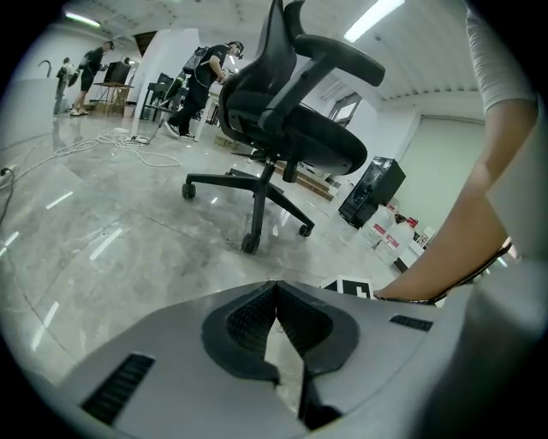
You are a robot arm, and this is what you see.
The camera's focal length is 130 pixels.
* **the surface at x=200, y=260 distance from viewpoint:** 0.318 metres
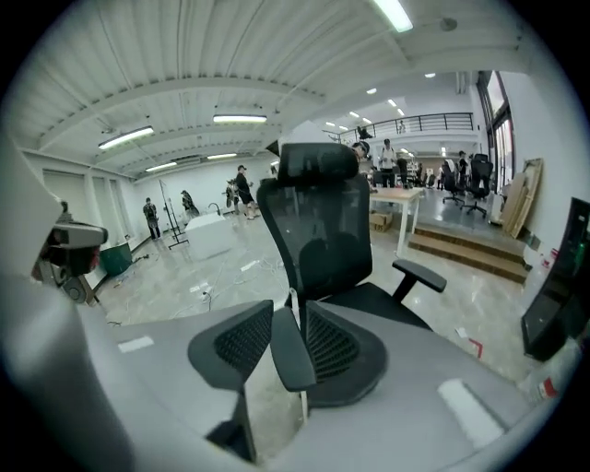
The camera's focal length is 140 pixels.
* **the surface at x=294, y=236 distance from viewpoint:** 0.566 metres
